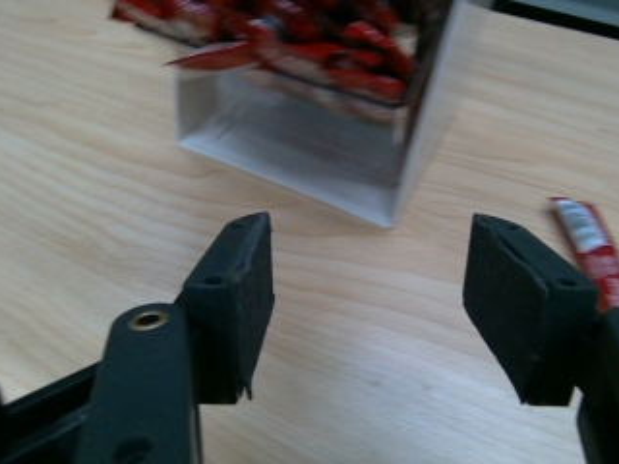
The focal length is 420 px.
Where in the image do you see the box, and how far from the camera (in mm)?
[314,145], 252 mm

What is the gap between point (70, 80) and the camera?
295 mm

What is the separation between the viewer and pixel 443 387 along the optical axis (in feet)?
0.522

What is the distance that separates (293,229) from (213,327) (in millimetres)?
137

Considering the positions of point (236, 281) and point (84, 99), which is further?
point (84, 99)

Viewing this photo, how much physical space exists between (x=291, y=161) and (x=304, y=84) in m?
0.084

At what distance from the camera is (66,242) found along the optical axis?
0.202m

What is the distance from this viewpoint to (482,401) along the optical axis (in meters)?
0.156

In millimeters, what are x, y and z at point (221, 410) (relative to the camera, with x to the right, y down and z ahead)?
(-31, 64, 153)

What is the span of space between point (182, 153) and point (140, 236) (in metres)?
0.064

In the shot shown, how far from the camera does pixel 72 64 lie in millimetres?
309

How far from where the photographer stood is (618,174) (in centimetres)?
24.6

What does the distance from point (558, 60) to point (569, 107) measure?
0.075 meters

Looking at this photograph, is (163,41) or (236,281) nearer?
(236,281)

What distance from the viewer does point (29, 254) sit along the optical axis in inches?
7.78

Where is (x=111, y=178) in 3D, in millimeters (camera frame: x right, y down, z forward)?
(-106, -29, 232)

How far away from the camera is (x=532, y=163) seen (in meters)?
0.251

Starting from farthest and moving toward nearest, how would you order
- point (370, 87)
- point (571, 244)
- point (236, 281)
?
point (571, 244), point (370, 87), point (236, 281)

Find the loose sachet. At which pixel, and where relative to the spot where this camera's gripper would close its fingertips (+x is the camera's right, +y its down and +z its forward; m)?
[594,252], offset (0.121, 0.003, 0.082)
